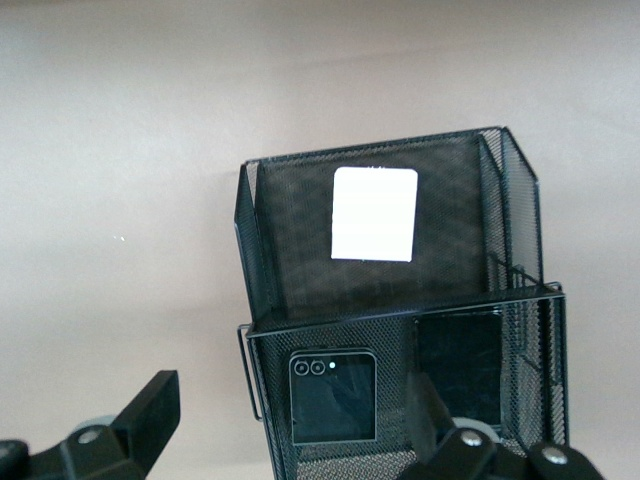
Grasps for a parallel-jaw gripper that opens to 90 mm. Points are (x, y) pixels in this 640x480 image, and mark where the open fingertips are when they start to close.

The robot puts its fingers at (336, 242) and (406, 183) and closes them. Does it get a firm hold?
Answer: No

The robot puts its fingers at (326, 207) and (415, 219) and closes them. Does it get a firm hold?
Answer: Yes

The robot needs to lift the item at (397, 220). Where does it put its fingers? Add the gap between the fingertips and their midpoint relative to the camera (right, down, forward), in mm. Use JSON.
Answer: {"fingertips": [[324, 211], [416, 213]], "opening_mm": 90, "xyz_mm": [47, -28, 379]}

